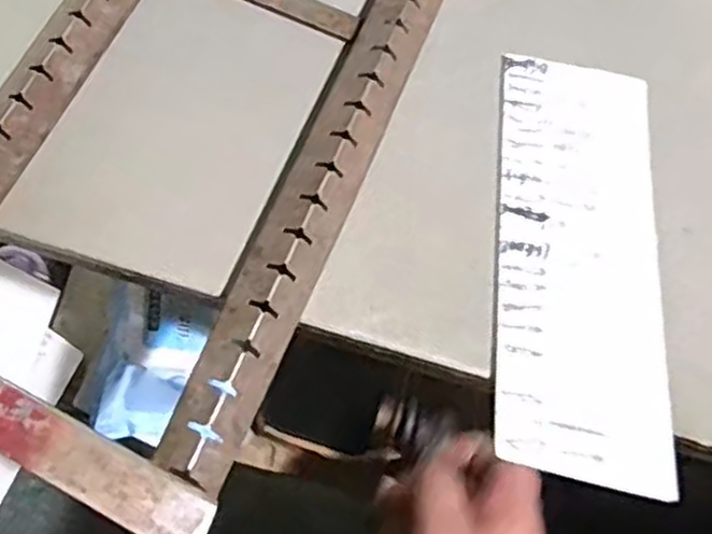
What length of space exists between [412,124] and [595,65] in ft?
0.376

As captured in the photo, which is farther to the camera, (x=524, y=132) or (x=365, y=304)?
(x=524, y=132)

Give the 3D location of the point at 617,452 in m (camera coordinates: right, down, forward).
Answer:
(0.105, 0.074, 0.369)

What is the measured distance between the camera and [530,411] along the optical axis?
36.5 cm

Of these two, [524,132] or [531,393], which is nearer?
[531,393]

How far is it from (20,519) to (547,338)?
0.872 m

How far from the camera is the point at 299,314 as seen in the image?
34.6cm

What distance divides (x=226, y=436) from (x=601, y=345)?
7.01 inches

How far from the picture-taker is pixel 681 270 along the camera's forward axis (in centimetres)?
41.3

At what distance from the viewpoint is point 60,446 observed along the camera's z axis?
0.289 m

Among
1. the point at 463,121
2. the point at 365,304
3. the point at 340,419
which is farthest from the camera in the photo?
the point at 340,419

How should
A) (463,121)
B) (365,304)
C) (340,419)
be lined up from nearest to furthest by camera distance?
(365,304)
(463,121)
(340,419)

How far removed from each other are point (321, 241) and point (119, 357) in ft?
0.662

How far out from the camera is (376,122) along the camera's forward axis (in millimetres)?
379

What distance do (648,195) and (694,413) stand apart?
0.103m

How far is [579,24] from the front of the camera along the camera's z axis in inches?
17.49

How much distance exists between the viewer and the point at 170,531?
29.3cm

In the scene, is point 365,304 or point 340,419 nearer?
point 365,304

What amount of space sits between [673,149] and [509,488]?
19.7cm

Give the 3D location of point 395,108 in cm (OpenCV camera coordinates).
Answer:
(1.9, -8.3, 39.6)

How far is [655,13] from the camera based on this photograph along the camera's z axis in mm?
456

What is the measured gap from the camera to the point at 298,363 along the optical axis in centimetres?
66.9

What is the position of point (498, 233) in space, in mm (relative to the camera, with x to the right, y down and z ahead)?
(65, -19, 390)
